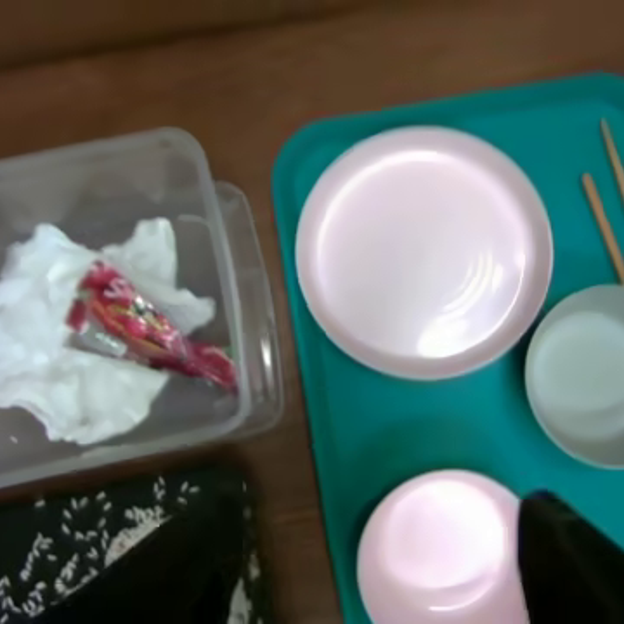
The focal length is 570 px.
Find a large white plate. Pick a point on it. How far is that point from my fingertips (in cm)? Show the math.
Where the fingertips would meet: at (377, 512), depth ~ 9.5 cm
Large white plate: at (425, 257), depth ~ 42.9 cm
Ahead = object depth - fingertip depth = 42.9 - 9.5 = 33.4 cm
Right of the fingertips ~ 3.3 cm
Down from the fingertips ~ -7.6 cm
Total distance = sqrt(ahead**2 + right**2 + down**2) = sqrt(33.4**2 + 3.3**2 + (-7.6)**2) = 34.4 cm
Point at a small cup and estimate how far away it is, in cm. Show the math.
Pixel: (614, 370)
Edge pixels: (615, 286), (615, 467)
Span in pixels = 467 - 286 = 181 px
Actual span ~ 12.2 cm
Depth = focal length * actual span / span in pixels = 570 * 12.2 / 181 = 38.4 cm
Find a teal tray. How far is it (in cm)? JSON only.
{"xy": [399, 427], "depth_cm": 41.4}
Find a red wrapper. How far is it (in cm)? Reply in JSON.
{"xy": [117, 321], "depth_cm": 37.0}
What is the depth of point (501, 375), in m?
0.420
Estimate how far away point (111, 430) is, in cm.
39.5
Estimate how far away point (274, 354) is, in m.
0.419
